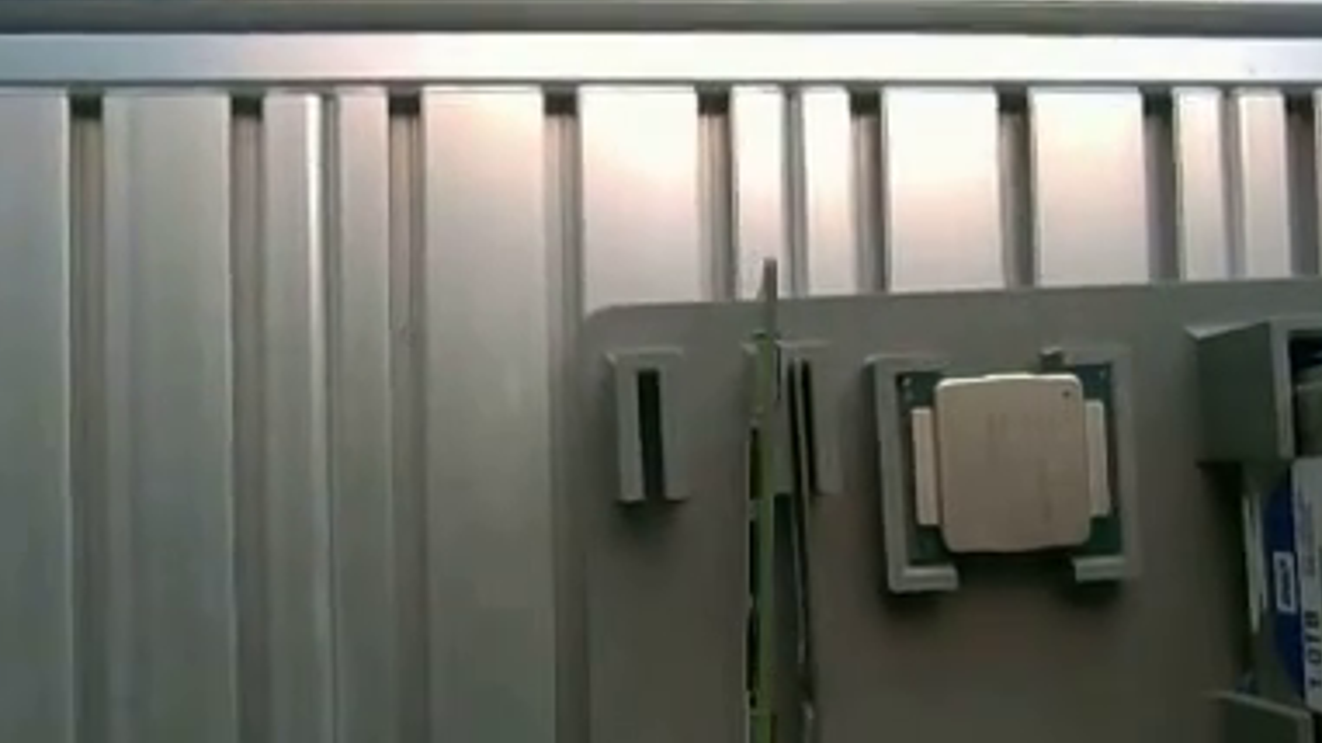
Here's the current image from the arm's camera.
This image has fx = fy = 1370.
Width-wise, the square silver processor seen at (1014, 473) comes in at 37 millimetres.
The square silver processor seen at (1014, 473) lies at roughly 336 millimetres from the camera.
